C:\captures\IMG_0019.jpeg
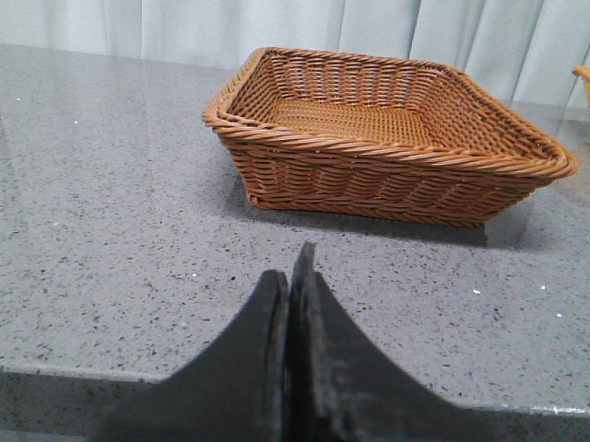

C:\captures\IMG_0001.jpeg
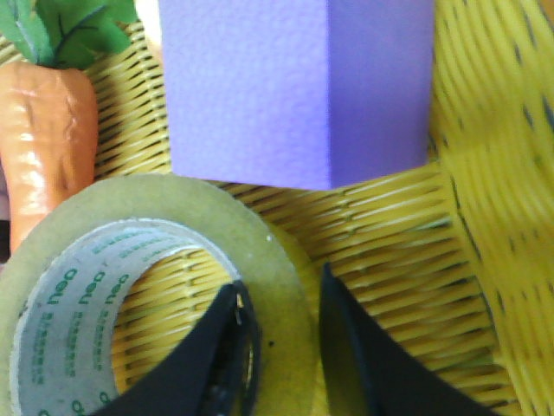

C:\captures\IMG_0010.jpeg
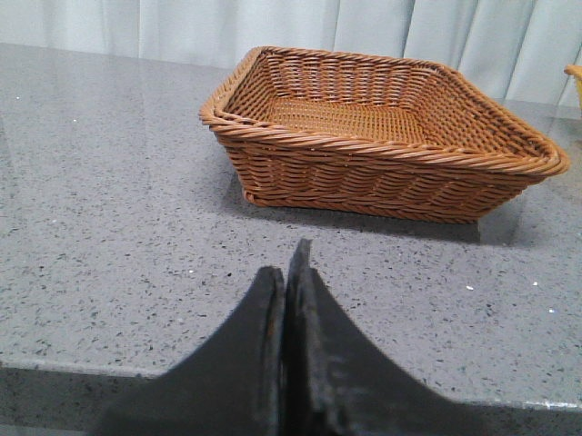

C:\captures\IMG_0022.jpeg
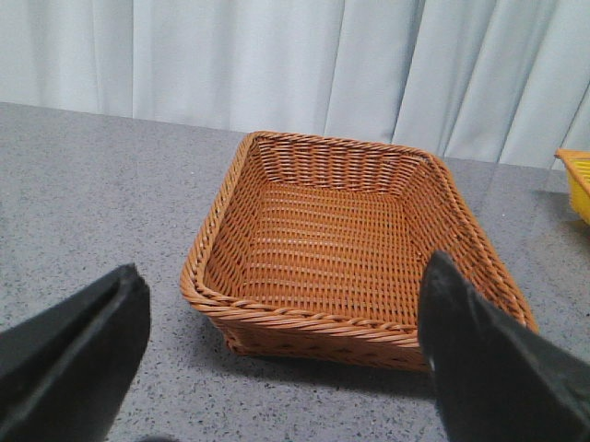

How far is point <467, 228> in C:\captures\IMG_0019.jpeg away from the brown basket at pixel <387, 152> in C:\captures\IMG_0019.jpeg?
10.3 centimetres.
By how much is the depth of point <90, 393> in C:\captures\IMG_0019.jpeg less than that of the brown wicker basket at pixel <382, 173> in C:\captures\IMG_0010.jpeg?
9.8 centimetres.
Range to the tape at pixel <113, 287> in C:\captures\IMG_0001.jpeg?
16.3 centimetres.
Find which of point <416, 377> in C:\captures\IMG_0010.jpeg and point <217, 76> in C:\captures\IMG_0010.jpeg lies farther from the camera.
Point <217, 76> in C:\captures\IMG_0010.jpeg.
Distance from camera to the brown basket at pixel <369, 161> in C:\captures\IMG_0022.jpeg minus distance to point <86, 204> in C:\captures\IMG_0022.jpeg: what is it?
7.9 centimetres.
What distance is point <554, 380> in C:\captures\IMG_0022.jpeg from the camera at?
6.8 centimetres.
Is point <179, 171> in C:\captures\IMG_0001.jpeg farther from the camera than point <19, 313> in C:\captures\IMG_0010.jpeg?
No.
